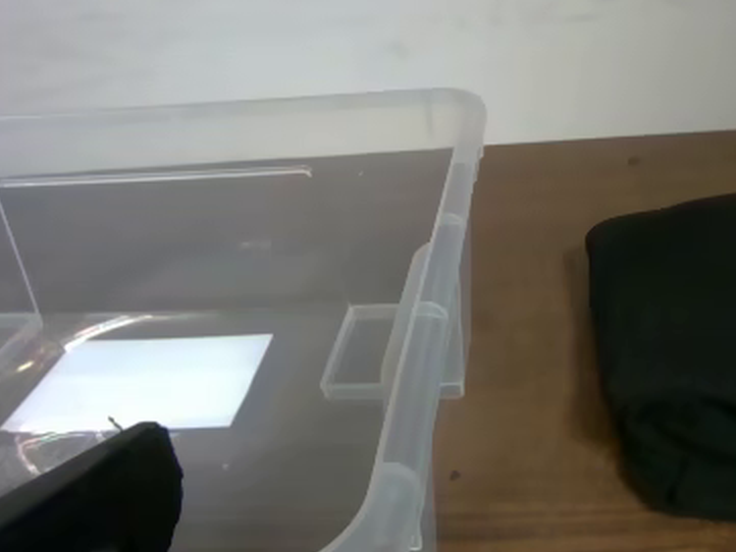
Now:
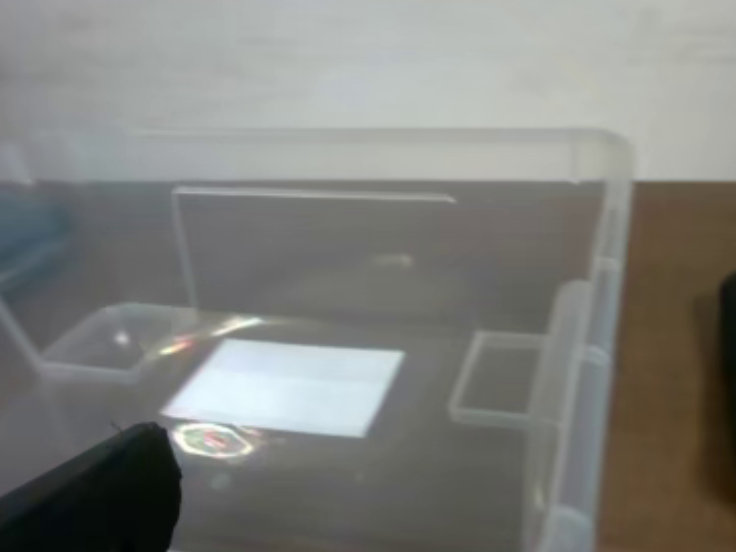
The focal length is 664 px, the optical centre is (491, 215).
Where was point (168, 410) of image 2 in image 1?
[6, 425]
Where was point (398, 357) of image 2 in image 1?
[266, 341]
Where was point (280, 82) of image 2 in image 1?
[122, 63]
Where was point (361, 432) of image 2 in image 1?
[227, 421]
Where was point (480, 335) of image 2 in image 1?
[351, 309]
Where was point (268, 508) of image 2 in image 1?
hidden
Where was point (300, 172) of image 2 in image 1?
[139, 155]
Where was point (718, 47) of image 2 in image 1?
[575, 6]
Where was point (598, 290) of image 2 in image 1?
[438, 246]
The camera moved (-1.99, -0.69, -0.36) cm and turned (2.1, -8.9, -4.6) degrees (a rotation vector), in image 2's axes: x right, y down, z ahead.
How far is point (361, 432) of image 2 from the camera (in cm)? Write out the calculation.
In image 1: (227, 421)
Lens distortion: small
With the camera's turn undone = (227, 421) rotated by (-2.1, 8.9, 4.6) degrees = (322, 420)
Shift in x = 322 − 361 = -39 px
Pixels from centre = 322 − 491 = -169 px
Depth = (focal length × move right − pixels from centre × move ahead) / shift = (664 × (-1.99) − (-169) × (-0.36)) / (-39) = (-1321.36 − 60.84) / (-39) = -1382.2 / (-39) = 35.4 cm
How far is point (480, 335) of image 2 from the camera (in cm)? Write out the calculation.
In image 1: (351, 309)
Lens distortion: small
With the camera's turn undone = (351, 309) rotated by (-2.1, 8.9, 4.6) degrees = (448, 324)
Shift in x = 448 − 480 = -32 px
Pixels from centre = 448 − 491 = -43 px
Depth = (focal length × move right − pixels from centre × move ahead) / shift = (664 × (-1.99) − (-43) × (-0.36)) / (-32) = (-1321.36 − 15.48) / (-32) = -1336.84 / (-32) = 41.8 cm
